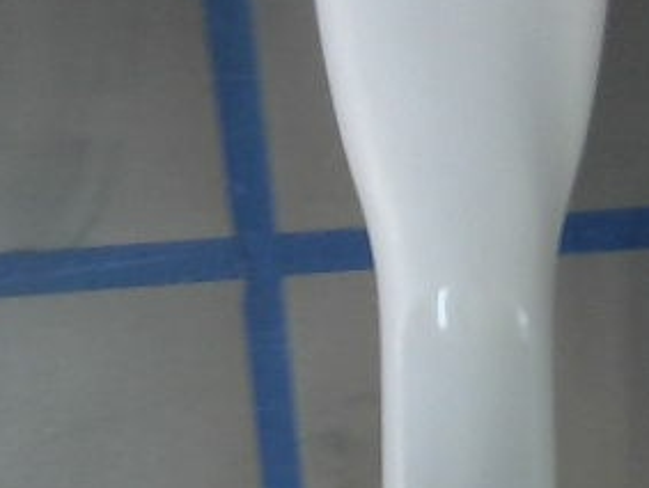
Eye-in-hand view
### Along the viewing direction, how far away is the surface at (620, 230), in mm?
I'd estimate 242 mm.

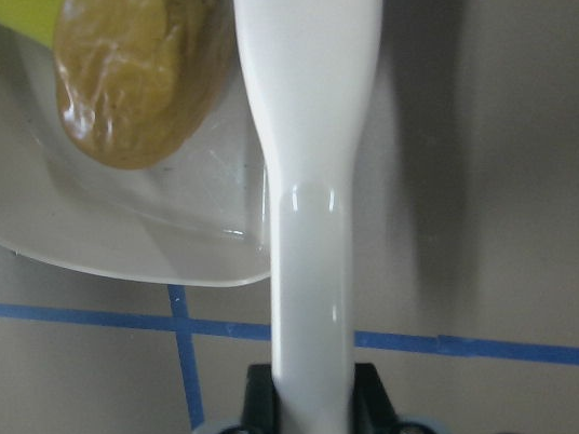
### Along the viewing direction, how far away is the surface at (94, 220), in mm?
I'd estimate 252 mm.

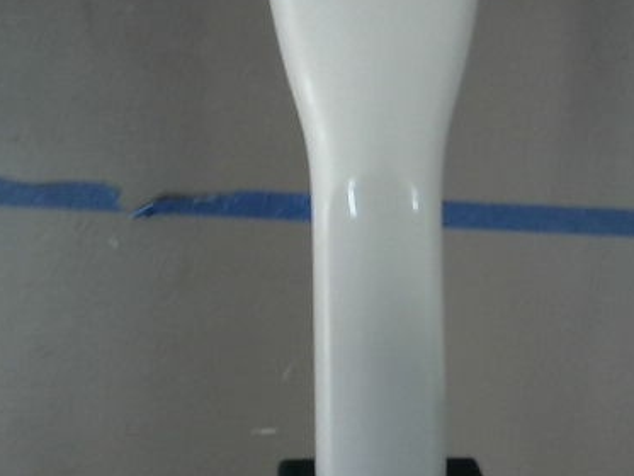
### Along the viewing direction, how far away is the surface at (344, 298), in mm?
I'd estimate 134 mm.

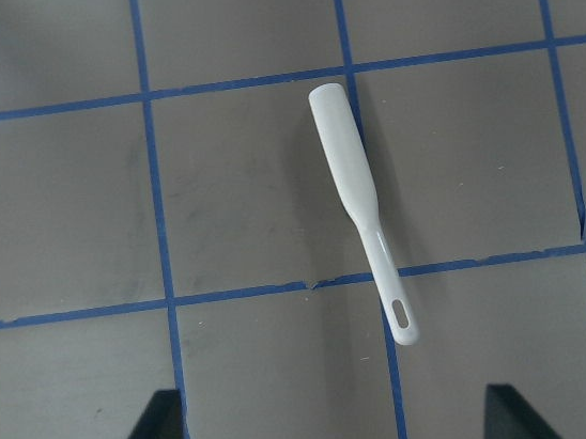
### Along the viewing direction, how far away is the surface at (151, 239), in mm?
I'd estimate 567 mm.

